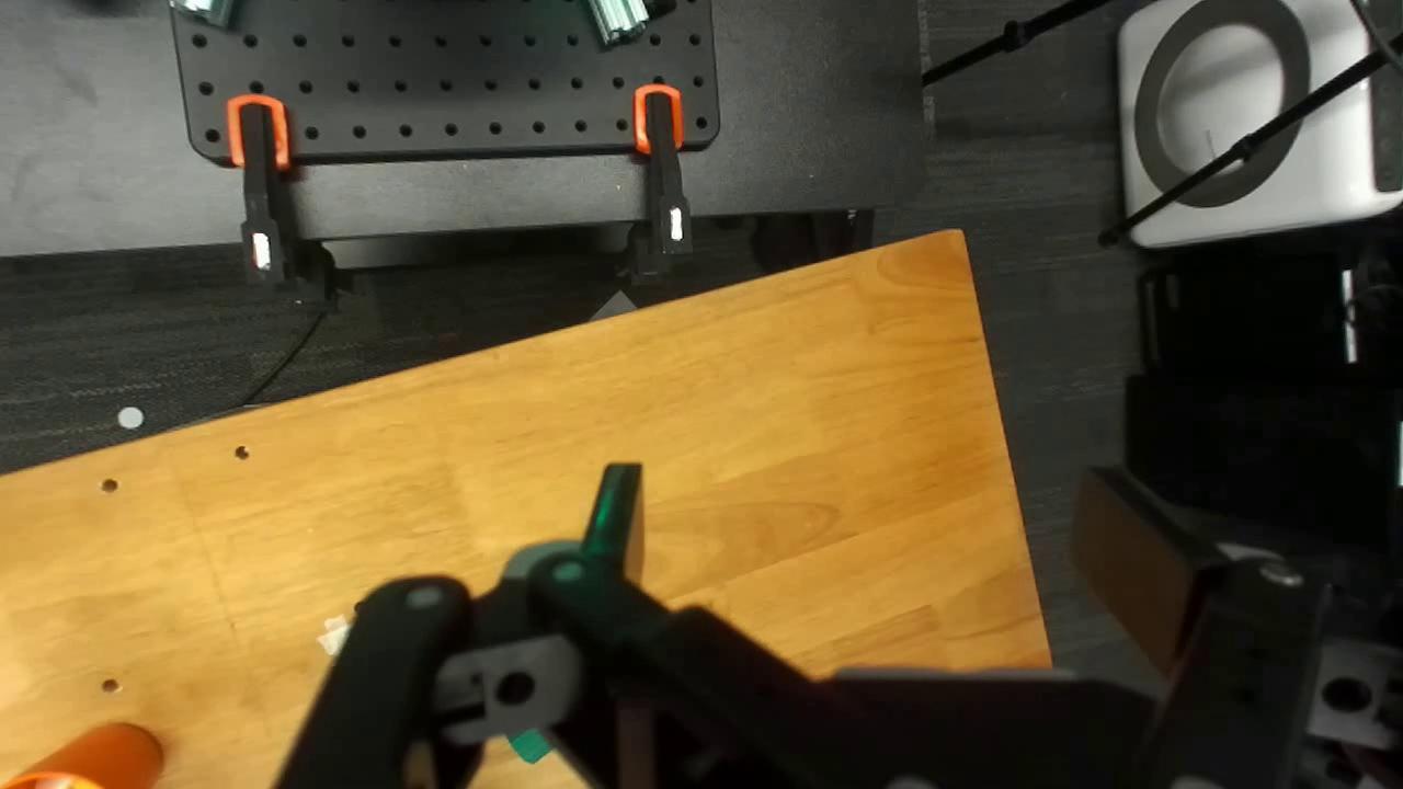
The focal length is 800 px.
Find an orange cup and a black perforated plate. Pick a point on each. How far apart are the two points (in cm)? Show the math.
Orange cup: at (124, 746), depth ≈ 50.1 cm
Black perforated plate: at (407, 78), depth ≈ 46.7 cm
Gap in the image plane ≈ 44.5 cm
Depth gap = 50.1 - 46.7 = 3.4 cm
Straight-line distance = sqrt(gap in the image plane^2 + depth gap^2) = sqrt(44.5^2 + 3.4^2) = 44.6 cm
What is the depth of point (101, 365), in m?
1.14
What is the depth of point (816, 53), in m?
0.55
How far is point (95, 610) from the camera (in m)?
0.53
